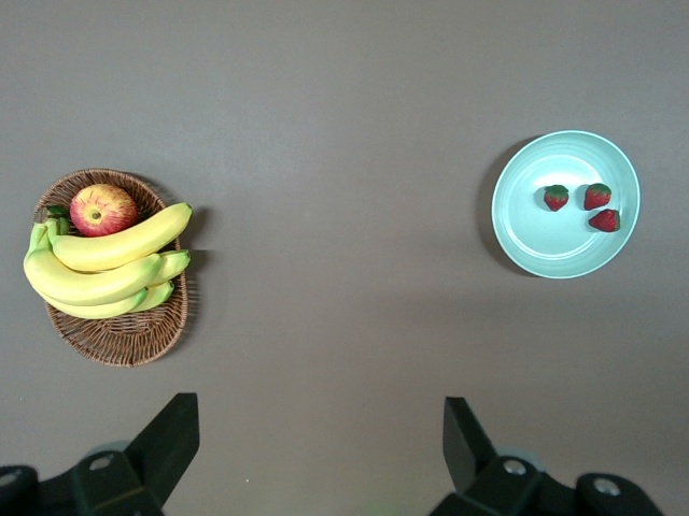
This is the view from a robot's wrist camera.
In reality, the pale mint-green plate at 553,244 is 0.195 m wide.
